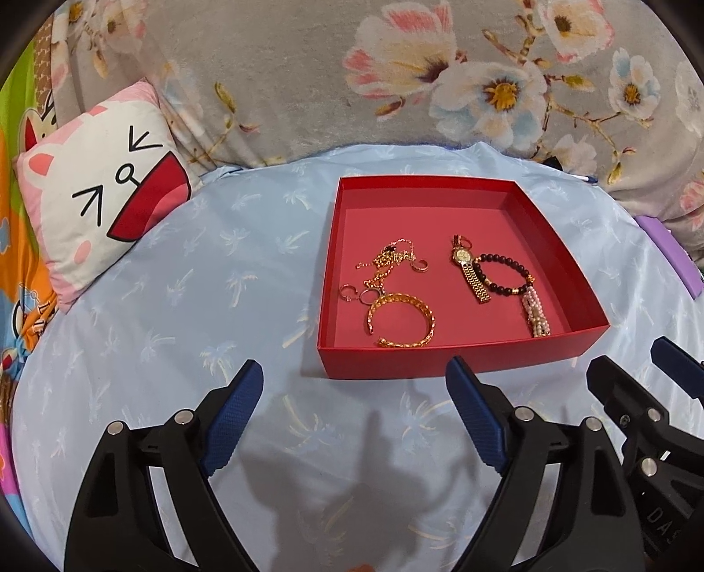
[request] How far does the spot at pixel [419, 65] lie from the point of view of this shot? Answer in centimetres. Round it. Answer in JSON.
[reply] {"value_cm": 31}
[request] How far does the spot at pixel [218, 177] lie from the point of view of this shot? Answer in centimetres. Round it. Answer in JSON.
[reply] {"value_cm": 47}
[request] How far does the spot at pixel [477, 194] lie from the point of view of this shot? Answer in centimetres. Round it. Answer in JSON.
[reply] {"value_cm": 32}
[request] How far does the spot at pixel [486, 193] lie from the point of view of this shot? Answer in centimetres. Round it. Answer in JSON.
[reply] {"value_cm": 32}
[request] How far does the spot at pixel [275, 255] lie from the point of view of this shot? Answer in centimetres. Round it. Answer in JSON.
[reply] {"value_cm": 30}
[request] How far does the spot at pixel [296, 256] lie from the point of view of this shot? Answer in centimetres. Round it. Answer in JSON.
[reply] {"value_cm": 30}
